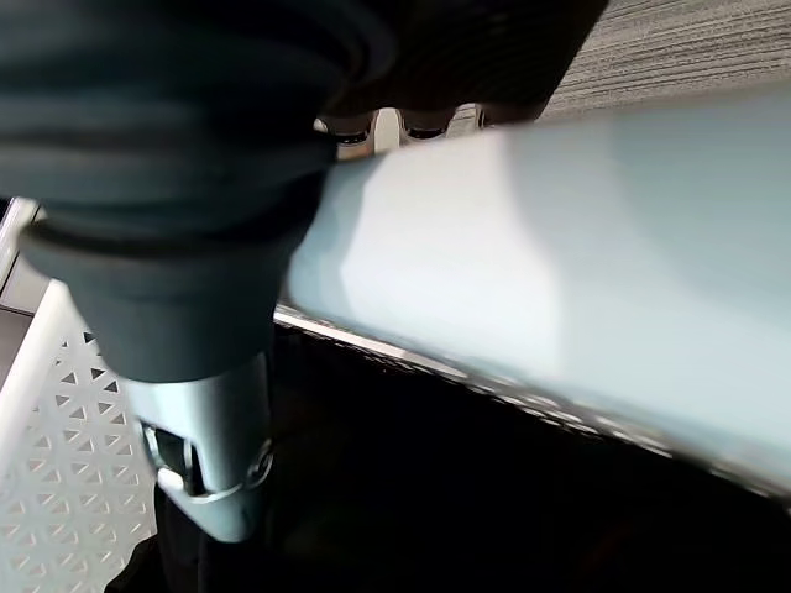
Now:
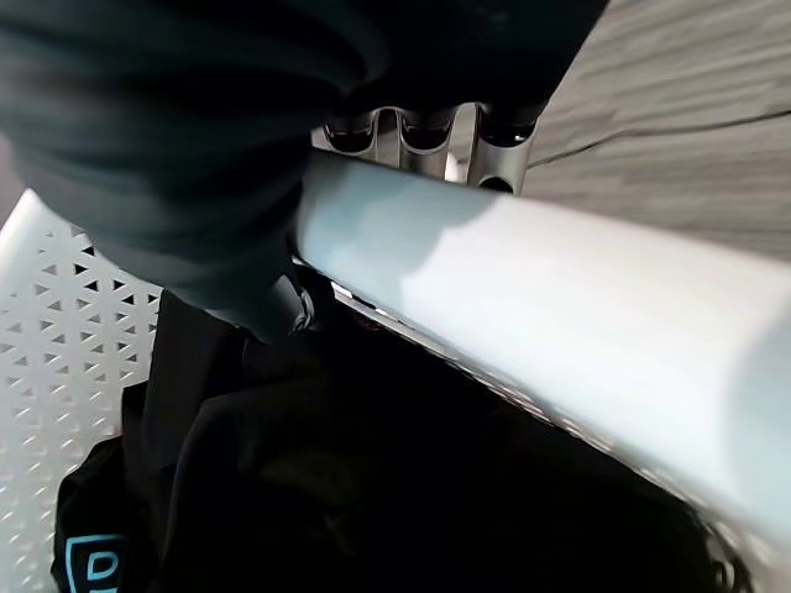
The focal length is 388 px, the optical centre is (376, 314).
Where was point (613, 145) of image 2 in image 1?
out of view
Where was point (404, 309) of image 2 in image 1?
moved
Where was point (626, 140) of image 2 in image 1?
out of view
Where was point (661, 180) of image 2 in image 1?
out of view
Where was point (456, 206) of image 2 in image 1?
moved
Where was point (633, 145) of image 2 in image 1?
out of view
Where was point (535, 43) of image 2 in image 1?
on the gripper
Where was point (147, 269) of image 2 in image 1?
on the gripper
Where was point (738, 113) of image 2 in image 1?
out of view
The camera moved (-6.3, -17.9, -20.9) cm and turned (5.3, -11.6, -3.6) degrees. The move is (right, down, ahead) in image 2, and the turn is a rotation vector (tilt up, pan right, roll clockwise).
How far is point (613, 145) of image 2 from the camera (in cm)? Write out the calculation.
Same point in image 1: out of view, so can't triangulate
Depth ≈ 97.0 cm
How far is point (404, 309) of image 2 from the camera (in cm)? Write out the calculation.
Same point in image 1: it moved, so can't triangulate
Depth ≈ 7.4 cm
